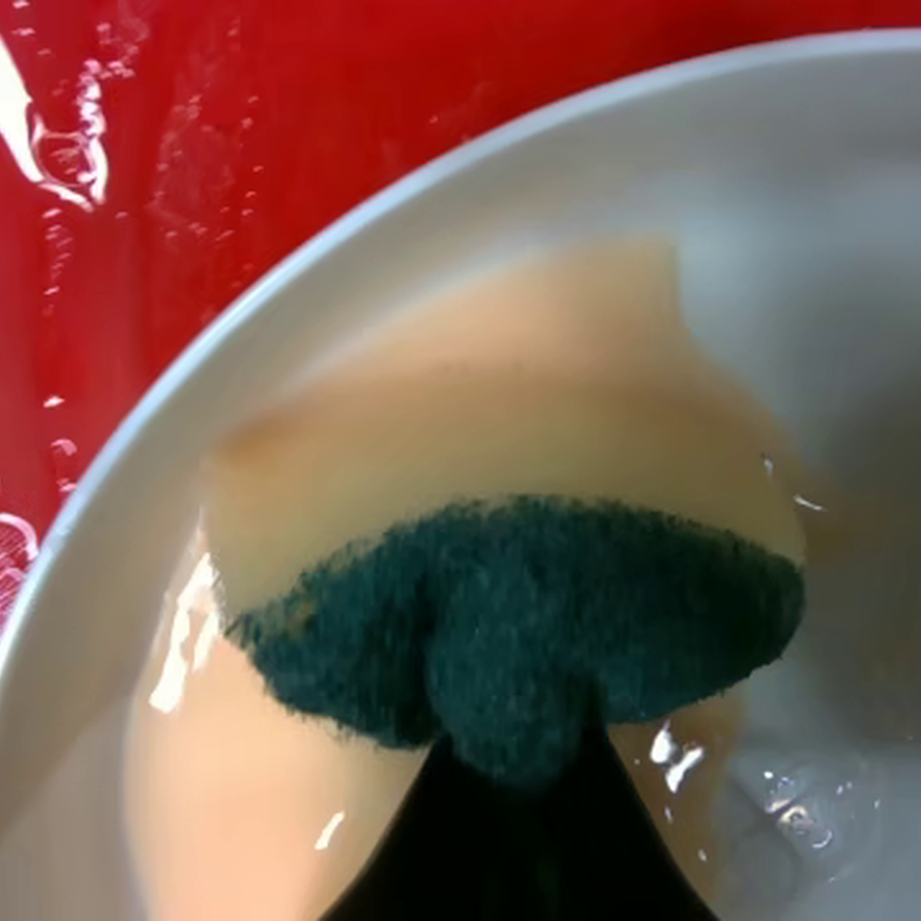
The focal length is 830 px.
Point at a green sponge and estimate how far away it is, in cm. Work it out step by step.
Pixel: (535, 615)
Endpoints: (459, 501), (582, 731)
Apparent span = sqrt((582 - 459)^2 + (731 - 501)^2) = 261 px
Real span ≈ 2.5 cm
Depth = focal length * real span / apparent span = 830 * 2.5 / 261 = 8.0 cm
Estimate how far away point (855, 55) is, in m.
0.079
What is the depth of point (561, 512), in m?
0.082
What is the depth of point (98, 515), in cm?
9.2
